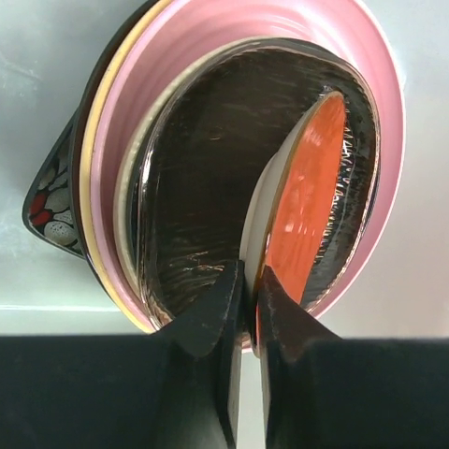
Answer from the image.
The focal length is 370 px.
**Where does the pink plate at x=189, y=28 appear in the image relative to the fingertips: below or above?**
above

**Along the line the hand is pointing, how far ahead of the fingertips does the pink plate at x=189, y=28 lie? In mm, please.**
72 mm

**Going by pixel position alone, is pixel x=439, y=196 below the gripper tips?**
no

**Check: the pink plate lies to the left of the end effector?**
yes

